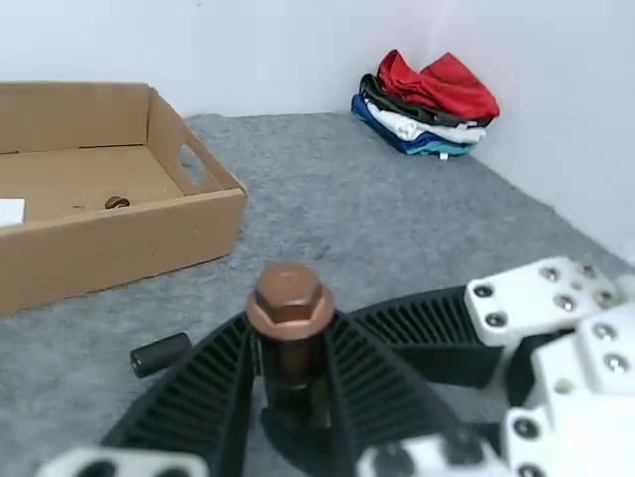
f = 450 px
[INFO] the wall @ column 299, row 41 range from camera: 598 mm
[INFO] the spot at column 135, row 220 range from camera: 291 mm
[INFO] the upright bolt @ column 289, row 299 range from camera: 103 mm
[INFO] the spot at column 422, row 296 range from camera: 148 mm
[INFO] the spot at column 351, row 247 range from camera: 443 mm
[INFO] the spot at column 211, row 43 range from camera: 522 mm
